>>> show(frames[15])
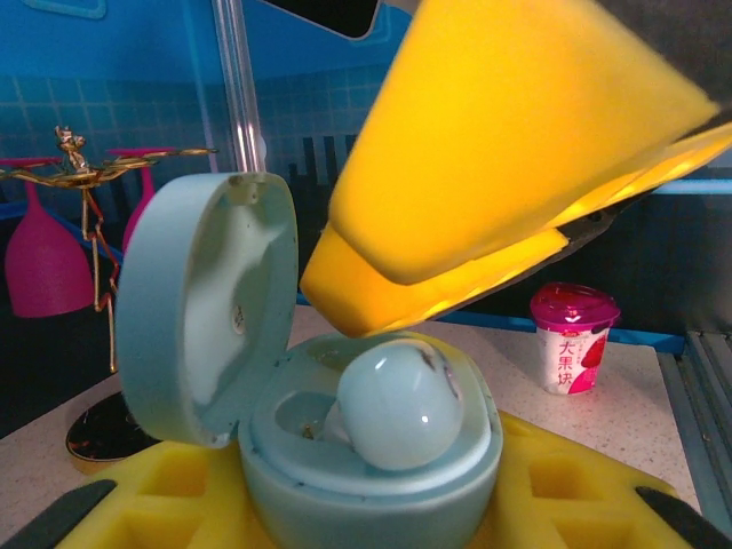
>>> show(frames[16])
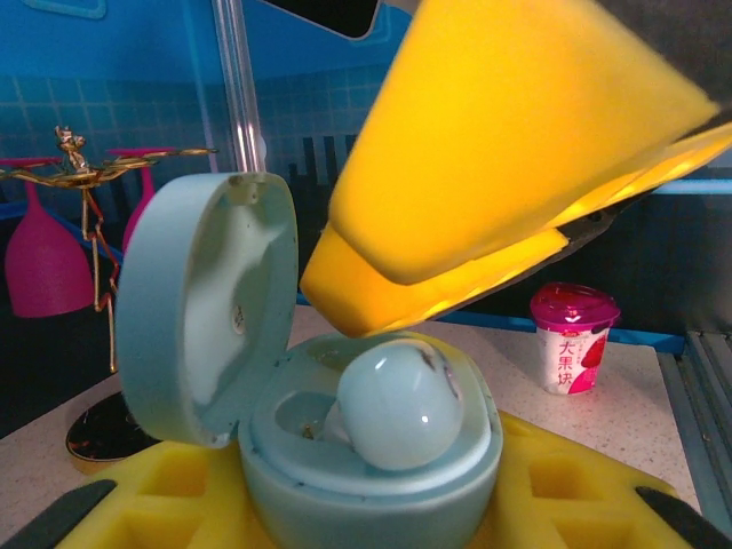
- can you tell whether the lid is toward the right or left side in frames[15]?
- right
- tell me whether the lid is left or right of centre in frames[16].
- right
